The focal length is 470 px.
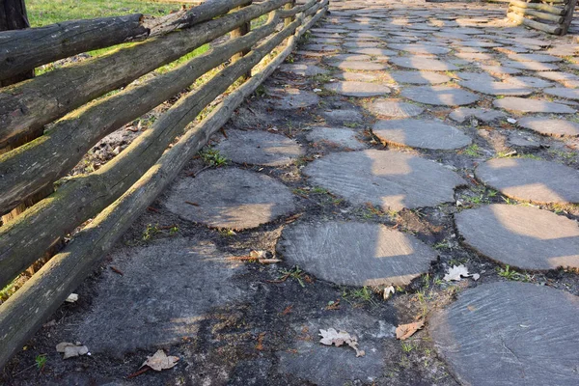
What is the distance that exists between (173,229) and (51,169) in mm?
764

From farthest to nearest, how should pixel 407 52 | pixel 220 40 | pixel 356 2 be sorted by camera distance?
pixel 356 2, pixel 220 40, pixel 407 52

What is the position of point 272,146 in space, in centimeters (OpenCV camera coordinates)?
(-12, -33, 329)

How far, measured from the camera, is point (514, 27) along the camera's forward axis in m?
9.76

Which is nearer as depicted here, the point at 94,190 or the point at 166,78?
the point at 94,190

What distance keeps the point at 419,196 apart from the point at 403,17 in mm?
9655

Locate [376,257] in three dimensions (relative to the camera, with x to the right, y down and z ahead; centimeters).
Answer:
(39, 29, 208)

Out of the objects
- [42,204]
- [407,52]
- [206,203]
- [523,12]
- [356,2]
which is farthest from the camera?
[356,2]

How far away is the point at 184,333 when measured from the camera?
1.62 m

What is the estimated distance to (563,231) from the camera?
230cm

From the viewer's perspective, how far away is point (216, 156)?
3021mm

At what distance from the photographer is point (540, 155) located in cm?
325

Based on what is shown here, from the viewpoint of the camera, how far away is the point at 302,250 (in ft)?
6.96

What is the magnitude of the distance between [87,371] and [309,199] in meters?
1.45

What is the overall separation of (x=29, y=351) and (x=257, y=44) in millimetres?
4959

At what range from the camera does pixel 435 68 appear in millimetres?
5719

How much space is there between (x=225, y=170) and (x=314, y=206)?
2.19 ft

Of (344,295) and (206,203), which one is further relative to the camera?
(206,203)

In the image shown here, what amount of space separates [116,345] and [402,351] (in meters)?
0.96

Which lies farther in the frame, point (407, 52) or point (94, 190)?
point (407, 52)

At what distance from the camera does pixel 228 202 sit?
250cm

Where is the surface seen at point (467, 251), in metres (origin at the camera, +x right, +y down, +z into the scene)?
(0.83, 0.27, 2.17)

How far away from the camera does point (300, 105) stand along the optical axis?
4.20 metres
